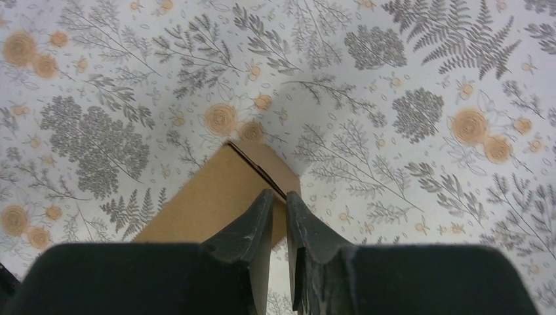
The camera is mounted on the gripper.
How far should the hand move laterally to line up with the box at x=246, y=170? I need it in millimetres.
18 mm to the left.

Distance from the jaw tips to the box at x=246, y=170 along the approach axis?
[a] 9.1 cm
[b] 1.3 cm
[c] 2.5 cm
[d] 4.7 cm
b

